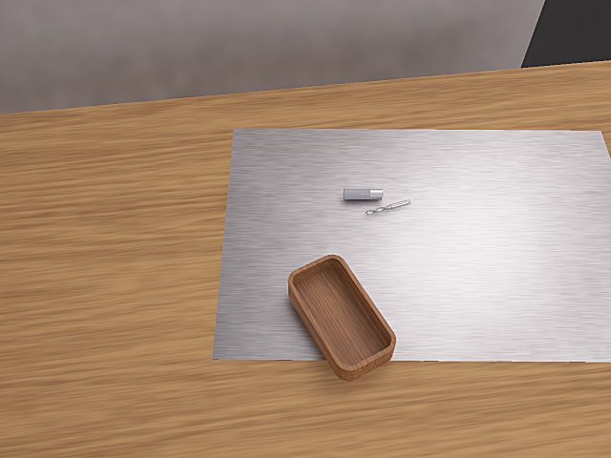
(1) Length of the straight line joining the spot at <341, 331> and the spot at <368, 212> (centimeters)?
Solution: 17.3 cm
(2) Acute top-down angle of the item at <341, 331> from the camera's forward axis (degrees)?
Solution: 29 degrees
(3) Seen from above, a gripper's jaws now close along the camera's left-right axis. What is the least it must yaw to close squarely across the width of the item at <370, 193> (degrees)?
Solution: 90 degrees
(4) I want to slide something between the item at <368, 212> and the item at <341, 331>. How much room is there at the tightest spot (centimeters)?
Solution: 8.9 cm
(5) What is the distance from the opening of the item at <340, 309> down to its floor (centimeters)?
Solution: 2.5 cm
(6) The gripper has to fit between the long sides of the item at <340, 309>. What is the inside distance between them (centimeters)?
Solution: 6.3 cm
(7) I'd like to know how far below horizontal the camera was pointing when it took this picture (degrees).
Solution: 55 degrees
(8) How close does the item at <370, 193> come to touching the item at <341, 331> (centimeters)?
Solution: 10.2 cm
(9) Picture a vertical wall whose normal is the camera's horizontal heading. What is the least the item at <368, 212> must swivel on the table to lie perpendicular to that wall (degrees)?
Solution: 71 degrees
